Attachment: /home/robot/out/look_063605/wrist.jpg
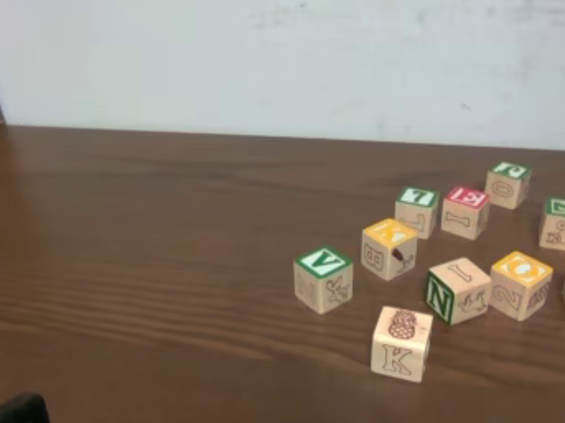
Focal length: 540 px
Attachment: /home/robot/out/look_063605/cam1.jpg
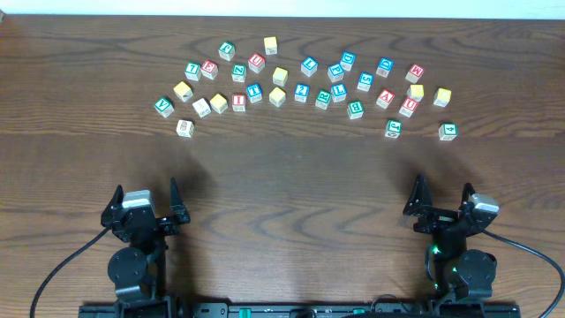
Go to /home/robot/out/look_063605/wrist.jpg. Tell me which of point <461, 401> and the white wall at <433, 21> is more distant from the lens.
white wall at <433, 21>
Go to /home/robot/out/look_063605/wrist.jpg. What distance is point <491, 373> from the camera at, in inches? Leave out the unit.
12.1
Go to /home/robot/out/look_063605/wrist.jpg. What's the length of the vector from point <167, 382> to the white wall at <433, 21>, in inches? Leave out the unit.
17.1
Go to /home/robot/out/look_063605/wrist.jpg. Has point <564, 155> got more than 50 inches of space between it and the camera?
Nope
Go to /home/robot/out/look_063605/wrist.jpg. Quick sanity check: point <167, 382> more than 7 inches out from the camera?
Yep
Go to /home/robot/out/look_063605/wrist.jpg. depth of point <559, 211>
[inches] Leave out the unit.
15.9
